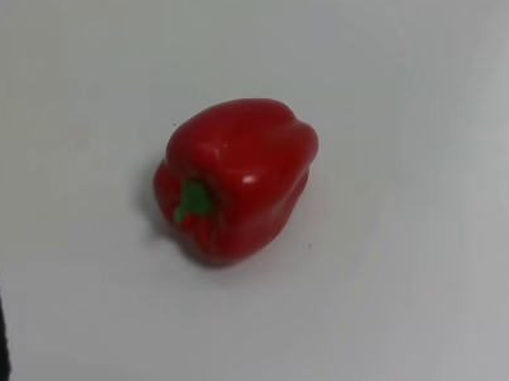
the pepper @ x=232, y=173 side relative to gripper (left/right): left
